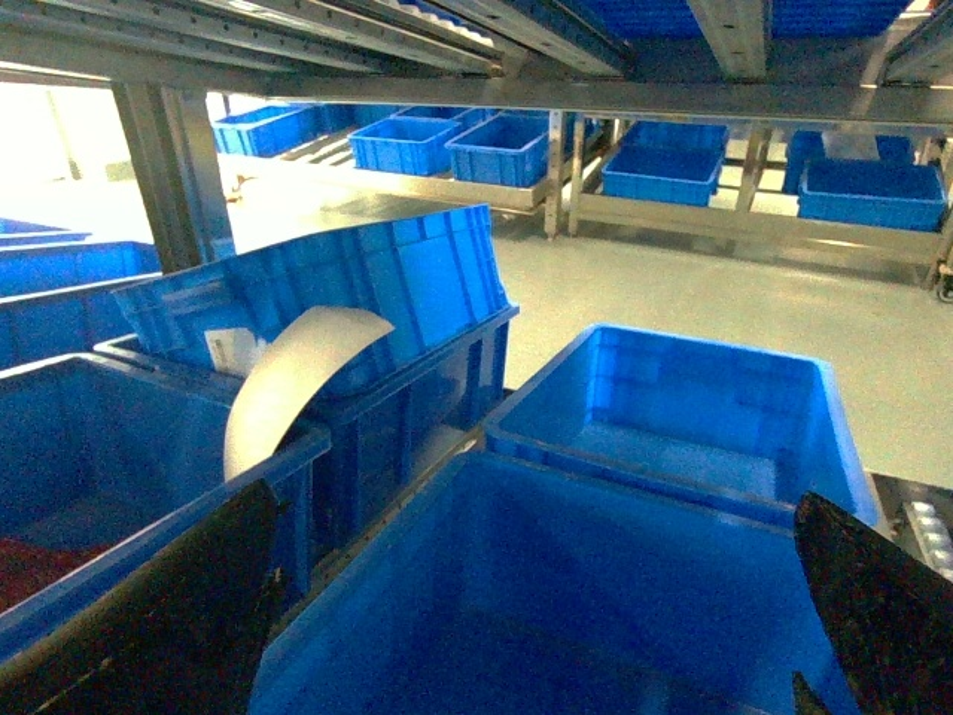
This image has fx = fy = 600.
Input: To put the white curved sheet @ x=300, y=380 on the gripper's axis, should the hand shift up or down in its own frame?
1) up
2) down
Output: 2
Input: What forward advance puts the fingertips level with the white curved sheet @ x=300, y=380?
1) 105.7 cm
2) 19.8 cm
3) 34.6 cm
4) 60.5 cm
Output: 3
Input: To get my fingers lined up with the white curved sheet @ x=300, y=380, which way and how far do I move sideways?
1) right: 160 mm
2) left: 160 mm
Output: 2
